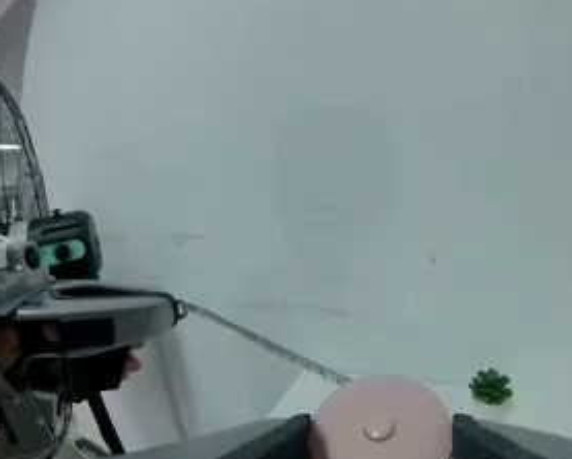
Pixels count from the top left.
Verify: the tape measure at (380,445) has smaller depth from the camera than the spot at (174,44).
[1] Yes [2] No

1

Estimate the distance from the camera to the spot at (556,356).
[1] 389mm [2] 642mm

1

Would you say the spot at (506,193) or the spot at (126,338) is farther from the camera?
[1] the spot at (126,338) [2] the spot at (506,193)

2

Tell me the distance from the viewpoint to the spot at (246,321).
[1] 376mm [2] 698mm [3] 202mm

2

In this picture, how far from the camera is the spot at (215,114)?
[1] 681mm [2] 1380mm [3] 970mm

1

